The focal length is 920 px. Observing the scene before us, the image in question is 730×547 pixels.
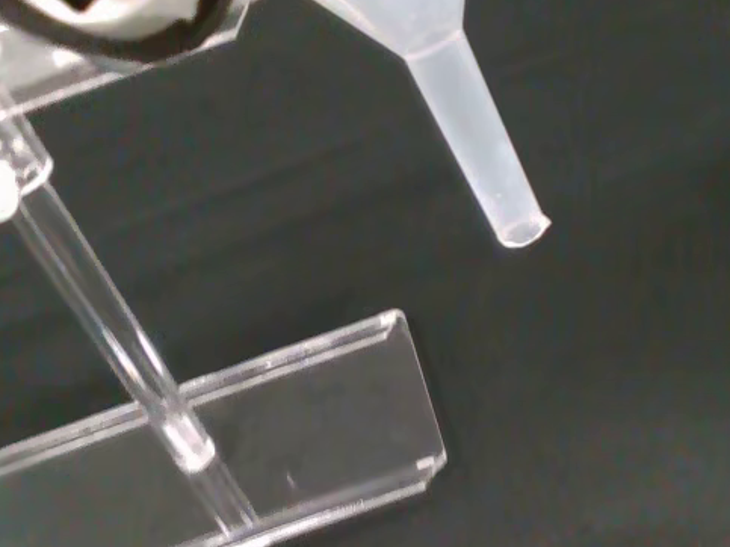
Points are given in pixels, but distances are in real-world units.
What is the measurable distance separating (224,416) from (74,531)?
0.075 meters

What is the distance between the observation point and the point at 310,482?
36.2 cm

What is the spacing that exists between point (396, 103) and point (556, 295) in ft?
0.786

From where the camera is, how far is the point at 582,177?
1.560 ft

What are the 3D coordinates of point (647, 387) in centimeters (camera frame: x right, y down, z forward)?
(10.9, 4.4, 35.1)

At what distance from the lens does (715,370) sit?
0.347 metres

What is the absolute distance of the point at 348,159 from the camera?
1.857 feet

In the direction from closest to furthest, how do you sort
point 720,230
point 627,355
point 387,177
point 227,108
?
point 627,355, point 720,230, point 387,177, point 227,108

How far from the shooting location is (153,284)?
521 mm

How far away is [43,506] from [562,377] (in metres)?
0.226

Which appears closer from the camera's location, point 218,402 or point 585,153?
point 218,402

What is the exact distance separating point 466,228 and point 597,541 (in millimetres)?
203

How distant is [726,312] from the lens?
0.369 m

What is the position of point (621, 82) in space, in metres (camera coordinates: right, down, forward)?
(0.150, -0.112, 0.538)

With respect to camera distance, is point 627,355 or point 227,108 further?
point 227,108

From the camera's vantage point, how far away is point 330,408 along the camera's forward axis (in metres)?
0.391

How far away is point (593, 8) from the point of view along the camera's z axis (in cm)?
62.6

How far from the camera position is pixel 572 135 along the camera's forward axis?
1.673 feet

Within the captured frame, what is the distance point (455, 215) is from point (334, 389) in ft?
0.432

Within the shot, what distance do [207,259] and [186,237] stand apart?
0.106 feet

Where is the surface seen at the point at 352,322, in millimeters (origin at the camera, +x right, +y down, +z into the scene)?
(-6, 23, 439)

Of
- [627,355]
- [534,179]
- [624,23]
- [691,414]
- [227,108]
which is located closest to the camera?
[691,414]

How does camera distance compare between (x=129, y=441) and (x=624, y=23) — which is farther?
(x=624, y=23)
